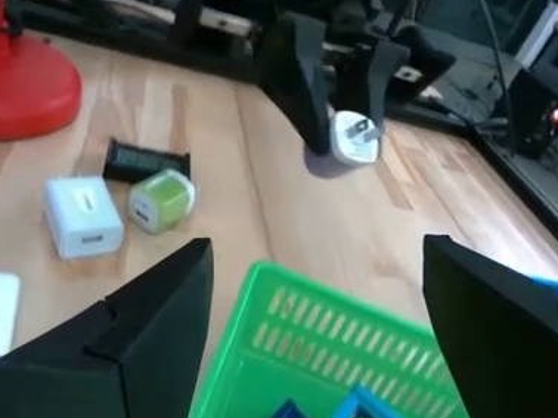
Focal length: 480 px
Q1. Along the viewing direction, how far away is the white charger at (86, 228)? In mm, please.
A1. 276 millimetres

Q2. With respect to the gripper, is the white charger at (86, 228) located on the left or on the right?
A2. Left

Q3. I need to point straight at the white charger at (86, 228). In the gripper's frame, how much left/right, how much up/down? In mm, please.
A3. Left 124 millimetres and down 67 millimetres

